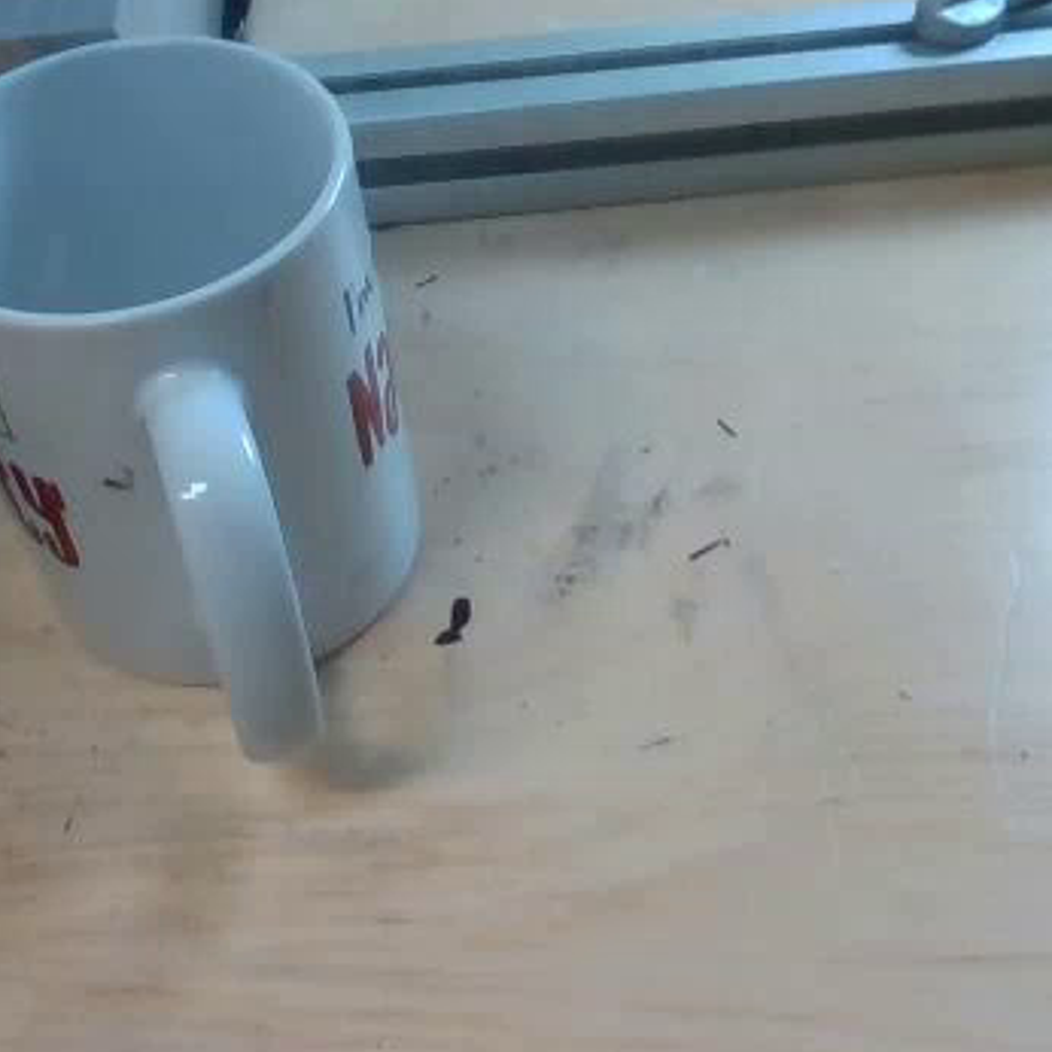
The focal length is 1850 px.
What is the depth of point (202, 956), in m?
0.341
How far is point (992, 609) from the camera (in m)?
0.377
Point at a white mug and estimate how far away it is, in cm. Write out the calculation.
Pixel: (129, 232)
Endpoints: (61, 56), (323, 652)
Apparent size = sqrt((323 - 61)^2 + (652 - 56)^2) = 651 px
Physical size ≈ 12.2 cm
Distance from the camera = focal length * physical size / apparent size = 1850 * 12.2 / 651 = 34.7 cm
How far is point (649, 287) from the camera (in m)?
0.445
